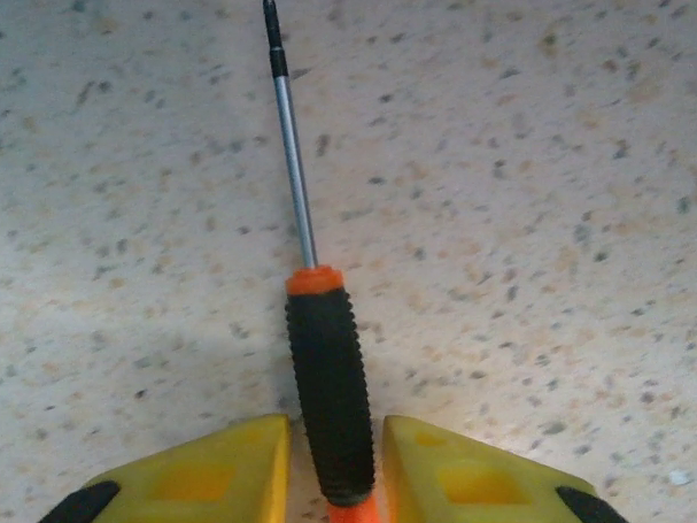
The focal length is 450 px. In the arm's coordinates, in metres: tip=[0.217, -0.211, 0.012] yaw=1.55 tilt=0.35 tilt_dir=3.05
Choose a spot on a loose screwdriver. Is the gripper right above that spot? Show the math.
Loose screwdriver: pixel (327, 391)
Going straight down, the gripper lands at: (335, 439)
Gap right in the picture: about -0.002 m
Gap up in the picture: about 0.015 m
Picture right, in the arm's axes = (cos(yaw), sin(yaw)) = (cos(1.55), sin(1.55)) = (0.021, 1.000)
Picture up, in the arm's axes = (-sin(yaw), cos(yaw)) = (-1.000, 0.021)
Move = gap right * picture right + gap up * picture up = -0.002 * (0.021, 1.000) + 0.015 * (-1.000, 0.021) = (-0.015, -0.002) m
Target = tip + move = (0.217, -0.211) + (-0.015, -0.002) = (0.202, -0.213) m
Distance to move = sqrt((-0.015)^2 + (-0.002)^2) = 0.015 m
Lined up (within 0.02 m)? 0.015 < 0.02, so yes
